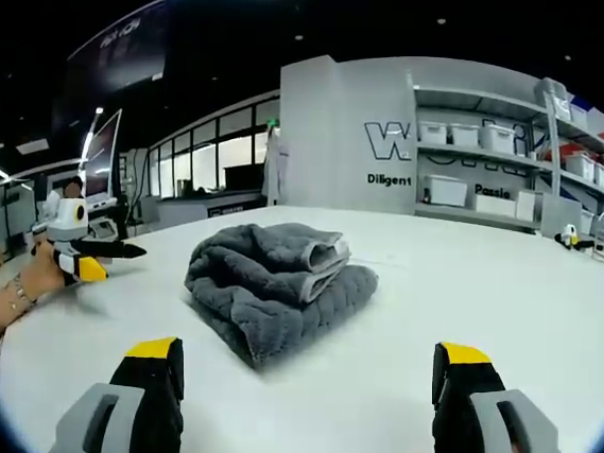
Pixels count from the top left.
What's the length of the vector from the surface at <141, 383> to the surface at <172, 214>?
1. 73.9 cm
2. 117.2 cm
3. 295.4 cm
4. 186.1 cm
3. 295.4 cm
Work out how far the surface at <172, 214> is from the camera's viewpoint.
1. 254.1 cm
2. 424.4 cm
1. 254.1 cm
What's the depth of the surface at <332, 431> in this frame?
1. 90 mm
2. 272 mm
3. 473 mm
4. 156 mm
1. 90 mm
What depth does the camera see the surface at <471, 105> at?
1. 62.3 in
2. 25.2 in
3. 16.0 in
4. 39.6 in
1. 62.3 in
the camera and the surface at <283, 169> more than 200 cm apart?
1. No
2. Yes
2. Yes
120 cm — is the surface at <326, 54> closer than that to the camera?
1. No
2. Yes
1. No
